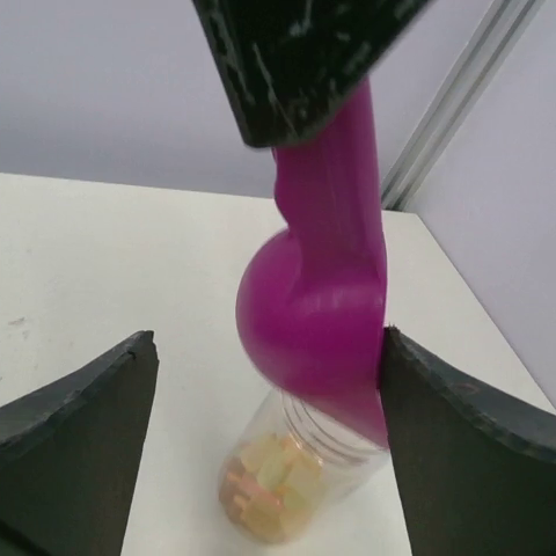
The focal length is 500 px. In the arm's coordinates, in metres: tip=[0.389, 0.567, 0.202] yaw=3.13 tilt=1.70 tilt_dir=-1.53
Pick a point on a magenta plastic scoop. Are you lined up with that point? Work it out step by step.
Magenta plastic scoop: at (312, 286)
Where the gripper would land if lowered vertically: (266, 342)
Offset right in the picture ≈ 0.000 m
Offset up in the picture ≈ -0.007 m (as if seen from straight overhead; perspective puts the point's pixel above the landing spot)
Picture right, in the arm's axes = (cos(yaw), sin(yaw)) = (cos(3.13), sin(3.13)) = (-1.000, 0.012)
Picture up, in the arm's axes = (-sin(yaw), cos(yaw)) = (-0.012, -1.000)
Move = offset right × picture right + offset up × picture up = 0.000 × (-1.000, 0.012) + (-0.007) × (-0.012, -1.000) = (0.000, 0.007) m
Target = tip + move = (0.389, 0.567) + (0.000, 0.007) = (0.389, 0.574) m
Distance to move = √(0.000² + 0.007²) = 0.007 m
Lined up (within 0.02 m)? 0.007 < 0.02, so yes
